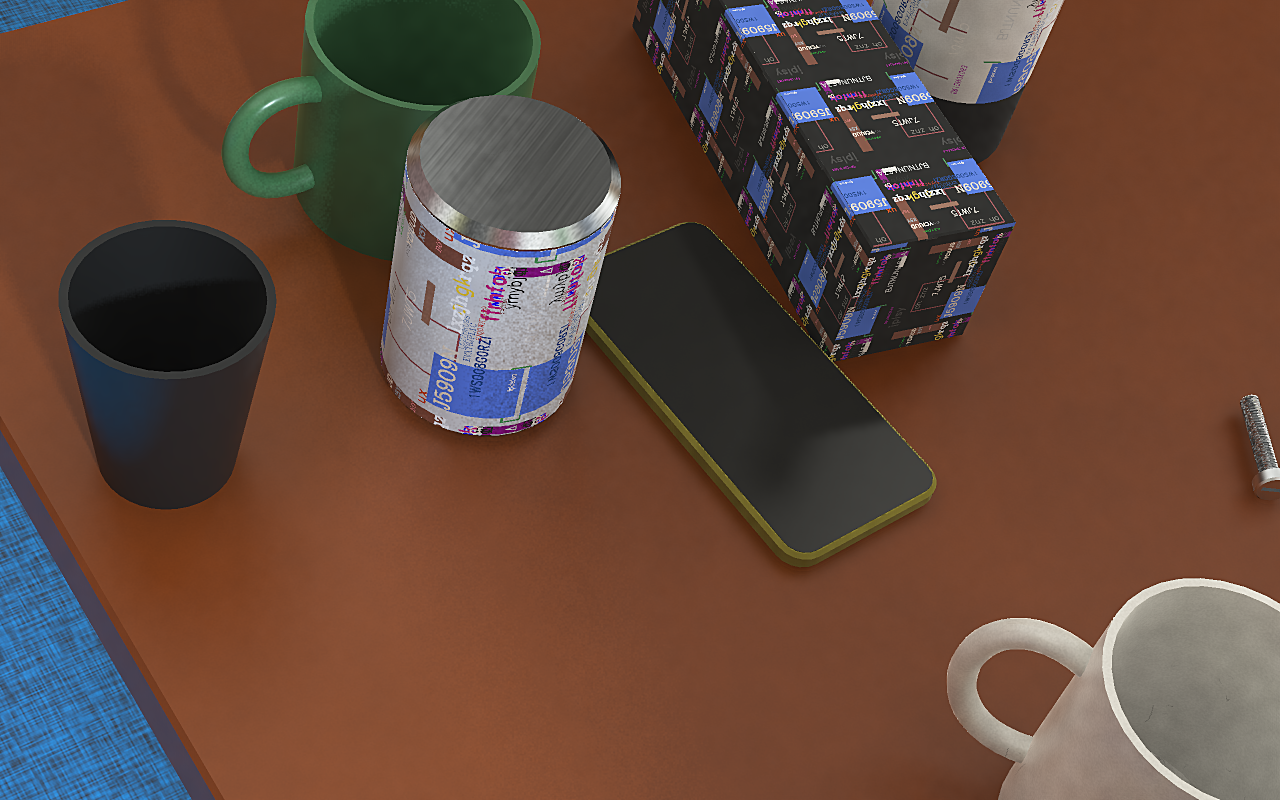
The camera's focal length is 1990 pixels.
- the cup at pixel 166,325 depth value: 69 cm.
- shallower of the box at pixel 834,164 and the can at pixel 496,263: The can.
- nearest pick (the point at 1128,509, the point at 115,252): The point at 115,252.
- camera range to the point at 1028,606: 74 cm.
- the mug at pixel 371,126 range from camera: 74 cm.
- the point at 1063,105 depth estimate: 93 cm.
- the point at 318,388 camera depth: 74 cm.
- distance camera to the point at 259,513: 70 cm.
